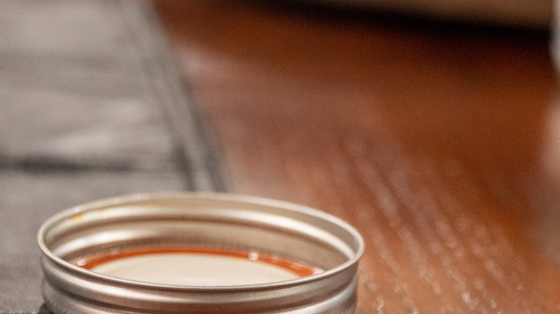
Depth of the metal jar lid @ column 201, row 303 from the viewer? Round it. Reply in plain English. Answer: Approximately 0.30 m.
